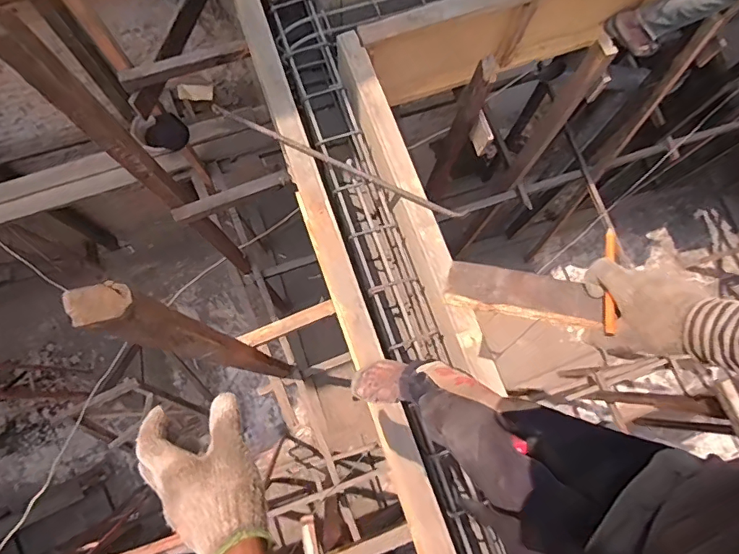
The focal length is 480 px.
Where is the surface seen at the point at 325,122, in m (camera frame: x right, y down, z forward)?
(-0.164, -0.574, 1.797)

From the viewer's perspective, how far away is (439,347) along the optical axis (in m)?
1.467

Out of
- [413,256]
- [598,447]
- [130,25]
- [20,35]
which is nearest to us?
[598,447]

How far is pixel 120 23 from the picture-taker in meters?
2.388

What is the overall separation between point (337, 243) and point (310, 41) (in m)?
0.726

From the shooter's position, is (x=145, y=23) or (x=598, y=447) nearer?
(x=598, y=447)

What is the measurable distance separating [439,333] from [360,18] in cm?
105.7

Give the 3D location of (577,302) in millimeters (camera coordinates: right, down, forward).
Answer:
(256, 32, 600)

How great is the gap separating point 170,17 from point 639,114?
2.413 metres

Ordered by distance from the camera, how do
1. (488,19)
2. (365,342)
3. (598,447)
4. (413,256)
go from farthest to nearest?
(488,19)
(413,256)
(365,342)
(598,447)

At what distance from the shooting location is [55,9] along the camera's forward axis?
2.015 m

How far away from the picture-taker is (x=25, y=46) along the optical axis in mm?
907

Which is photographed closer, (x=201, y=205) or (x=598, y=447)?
(x=598, y=447)

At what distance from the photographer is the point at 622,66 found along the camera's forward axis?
2389 mm

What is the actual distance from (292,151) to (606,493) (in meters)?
1.167

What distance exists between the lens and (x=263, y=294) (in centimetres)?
286.6

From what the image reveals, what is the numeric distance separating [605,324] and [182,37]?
7.258 feet

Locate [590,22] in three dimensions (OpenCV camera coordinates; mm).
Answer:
(846, -974, 1871)

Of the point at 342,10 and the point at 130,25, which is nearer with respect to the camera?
the point at 342,10

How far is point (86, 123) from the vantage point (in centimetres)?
115.4

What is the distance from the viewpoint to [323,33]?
1.546m

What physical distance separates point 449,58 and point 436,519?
1.608 m

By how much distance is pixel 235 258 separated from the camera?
2.602 metres
